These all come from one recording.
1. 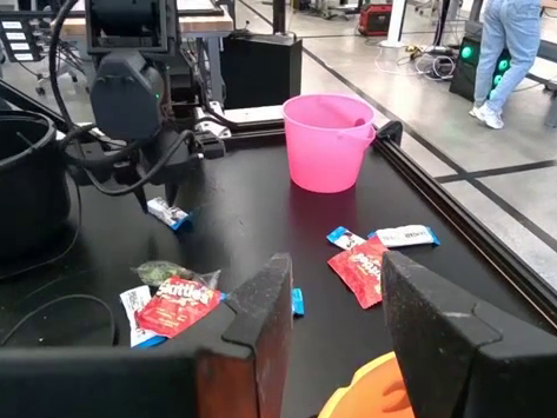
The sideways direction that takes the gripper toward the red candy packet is left.
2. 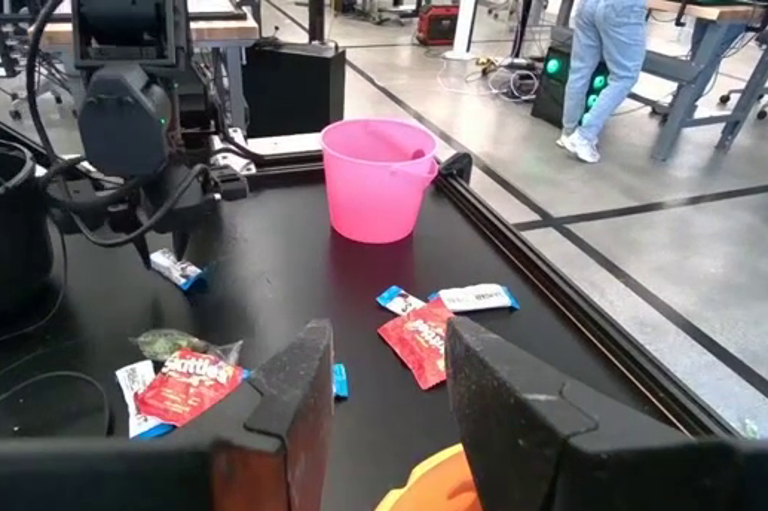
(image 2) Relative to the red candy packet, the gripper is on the right.
